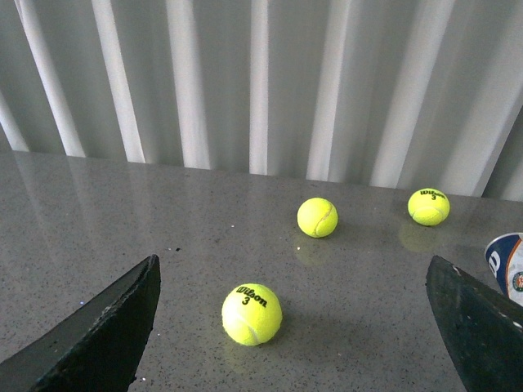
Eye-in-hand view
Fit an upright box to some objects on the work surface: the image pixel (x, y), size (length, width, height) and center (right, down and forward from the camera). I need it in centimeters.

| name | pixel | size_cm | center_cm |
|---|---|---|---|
| yellow tennis ball | [252, 314] | [5.7, 5.4, 6.2] | [-1.1, 14.2, 36.1] |

